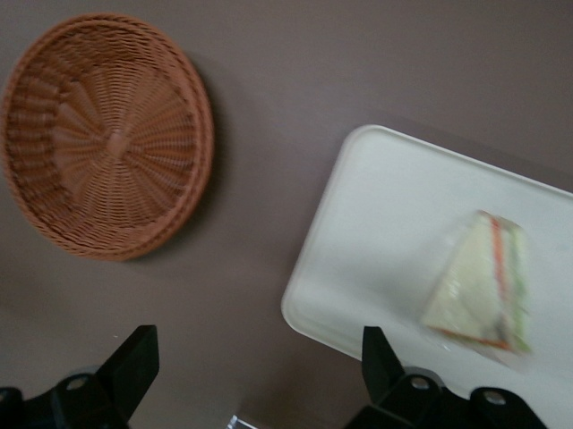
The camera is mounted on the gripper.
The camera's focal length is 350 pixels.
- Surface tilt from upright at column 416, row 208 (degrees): 90
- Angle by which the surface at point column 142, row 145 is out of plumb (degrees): 87
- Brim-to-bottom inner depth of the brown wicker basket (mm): 43
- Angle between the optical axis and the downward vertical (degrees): 13
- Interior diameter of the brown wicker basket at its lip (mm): 272
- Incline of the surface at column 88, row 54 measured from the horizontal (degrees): 58
